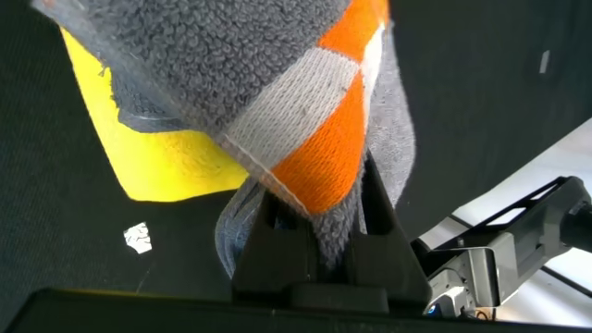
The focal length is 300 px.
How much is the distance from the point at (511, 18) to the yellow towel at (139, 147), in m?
around 0.456 m

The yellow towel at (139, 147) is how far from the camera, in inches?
around 7.0 in

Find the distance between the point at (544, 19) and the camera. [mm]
around 415 mm

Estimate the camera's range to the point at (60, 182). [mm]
around 193 mm

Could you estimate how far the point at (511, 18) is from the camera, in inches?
around 14.8 in

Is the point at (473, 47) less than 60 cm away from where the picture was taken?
yes

